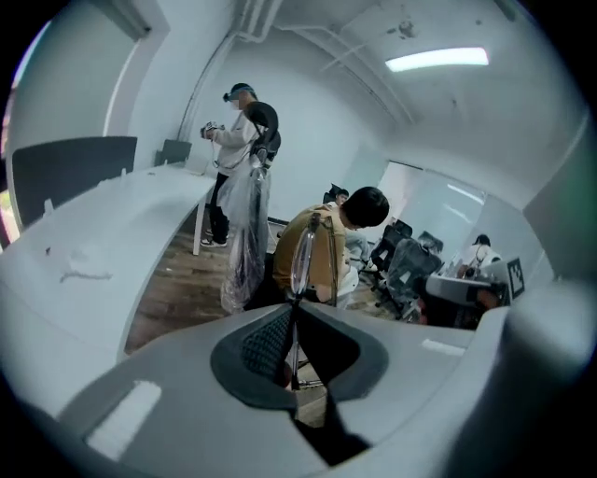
Need depth of point (298, 185) from the camera.
A: 11.0 meters B: 6.8 meters C: 4.2 meters D: 2.6 meters
Answer:
D
Between point (412, 163) and point (192, 153), which is further from where the shot was taken?
A: point (192, 153) B: point (412, 163)
Answer:
B
please estimate depth for point (357, 173)
A: 5.9 meters B: 2.9 meters C: 12.0 meters
Answer:
B
Which is farther out, point (393, 266) or point (362, 115)?
A: point (362, 115) B: point (393, 266)
Answer:
A
What is the direct line distance between point (192, 153) and point (357, 173)?
A: 6.8 meters B: 3.2 meters C: 1.5 meters D: 0.7 meters
Answer:
B
Depth estimate for point (340, 148), please.
A: 13.9 meters B: 7.8 meters C: 2.5 meters D: 4.4 meters
Answer:
C
